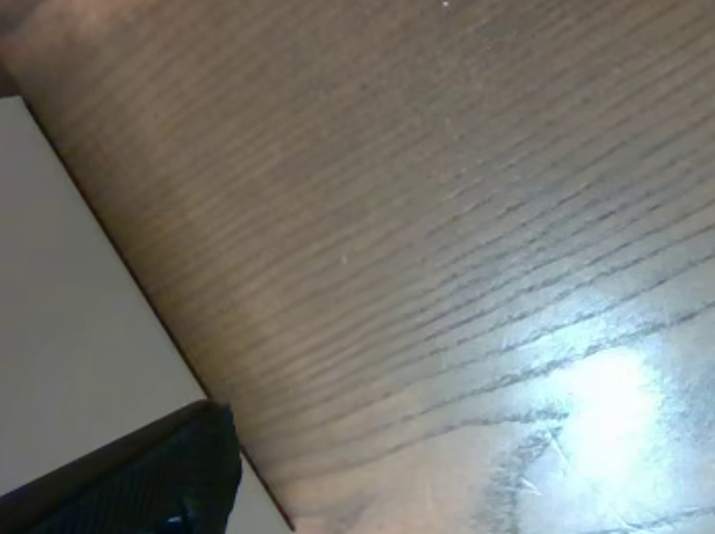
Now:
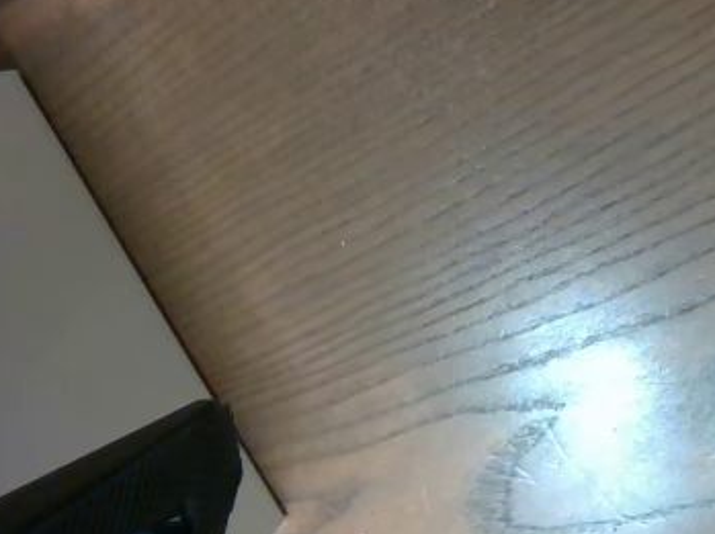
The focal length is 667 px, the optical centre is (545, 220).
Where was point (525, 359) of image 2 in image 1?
[527, 369]
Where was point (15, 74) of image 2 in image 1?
[18, 101]
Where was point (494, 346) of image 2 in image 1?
[496, 358]
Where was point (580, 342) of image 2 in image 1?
[582, 352]
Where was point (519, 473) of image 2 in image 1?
[524, 484]
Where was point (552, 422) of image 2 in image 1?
[555, 432]
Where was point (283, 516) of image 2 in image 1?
[291, 532]
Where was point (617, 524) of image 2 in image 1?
[624, 533]
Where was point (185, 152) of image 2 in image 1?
[186, 173]
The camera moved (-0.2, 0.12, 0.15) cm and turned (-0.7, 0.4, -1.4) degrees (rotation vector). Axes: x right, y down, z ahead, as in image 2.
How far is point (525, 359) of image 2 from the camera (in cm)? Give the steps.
Match in image 1: (527, 369)
Lens distortion: small
Without the rotation = (527, 369) rotated by (0.7, -0.4, 1.4) degrees = (519, 360)
Parallax in x = 519 − 525 = -6 px, too small to triangulate
Estimated depth ≈ 21.9 cm
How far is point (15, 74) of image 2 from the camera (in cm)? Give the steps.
Match in image 1: (18, 101)
Lens distortion: too large to triangulate
Estimated depth ≈ 21.3 cm
